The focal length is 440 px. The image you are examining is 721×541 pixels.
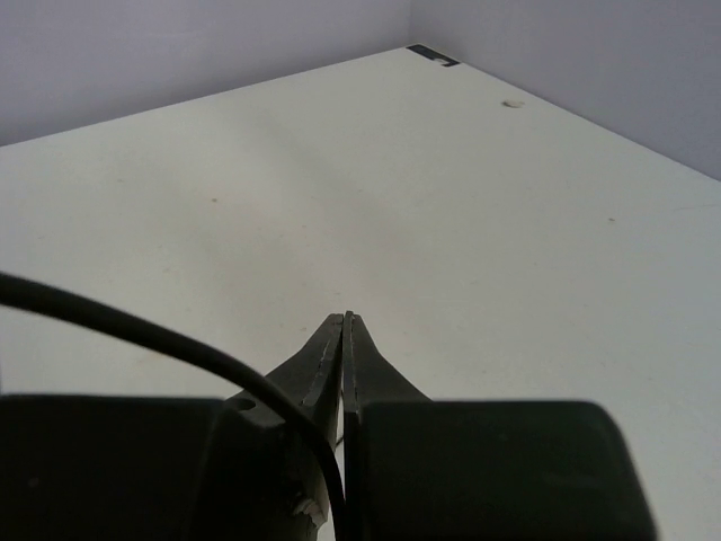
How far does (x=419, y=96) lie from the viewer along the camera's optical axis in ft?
2.14

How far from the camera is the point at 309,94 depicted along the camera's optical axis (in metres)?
0.65

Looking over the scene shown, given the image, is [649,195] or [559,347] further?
[649,195]

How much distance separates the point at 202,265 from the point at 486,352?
0.839ft

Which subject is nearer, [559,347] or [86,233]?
[559,347]

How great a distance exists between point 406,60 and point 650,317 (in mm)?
587

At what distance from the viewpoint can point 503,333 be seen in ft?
1.15

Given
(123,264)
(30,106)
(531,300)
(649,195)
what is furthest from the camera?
(30,106)

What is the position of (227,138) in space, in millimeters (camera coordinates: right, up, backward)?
(-170, 177, -558)

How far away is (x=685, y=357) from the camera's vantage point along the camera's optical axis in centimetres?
33.4

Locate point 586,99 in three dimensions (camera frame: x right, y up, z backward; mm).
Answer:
(301, 237, -584)

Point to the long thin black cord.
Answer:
(135, 326)

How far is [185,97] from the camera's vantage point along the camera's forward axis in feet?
2.15

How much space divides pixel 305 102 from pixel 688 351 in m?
0.54

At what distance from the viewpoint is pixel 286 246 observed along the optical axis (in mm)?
416

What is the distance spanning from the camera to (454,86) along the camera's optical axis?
0.68m

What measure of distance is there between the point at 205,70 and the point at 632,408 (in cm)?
67.4

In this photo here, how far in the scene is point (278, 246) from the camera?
0.42 meters
